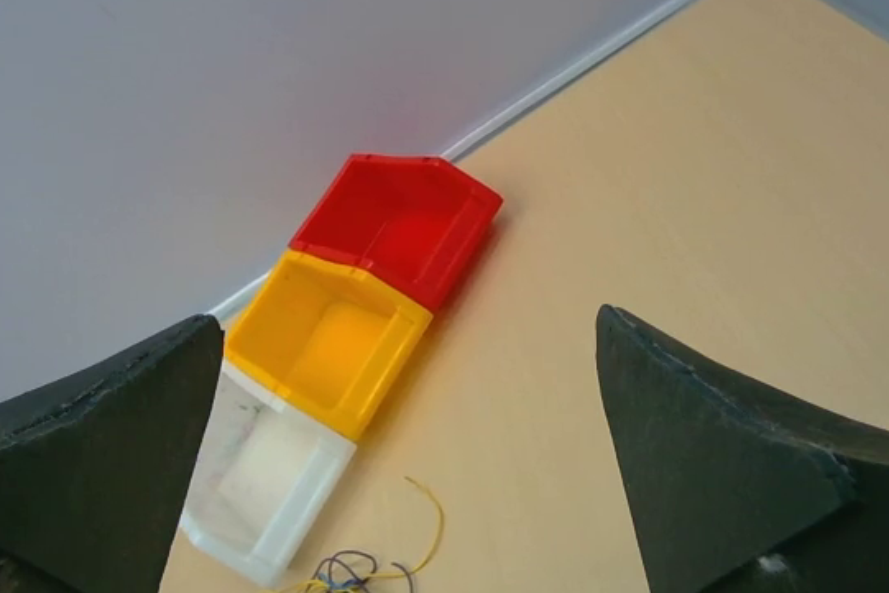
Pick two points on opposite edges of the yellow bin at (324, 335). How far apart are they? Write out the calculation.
Physical size: about 11.7 cm
Edges: (286, 399), (365, 272)
Apparent size = sqrt((365 - 286)^2 + (399 - 272)^2) = 150 px
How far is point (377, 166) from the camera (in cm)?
63.0
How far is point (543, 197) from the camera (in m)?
0.577
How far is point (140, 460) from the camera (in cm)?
10.7
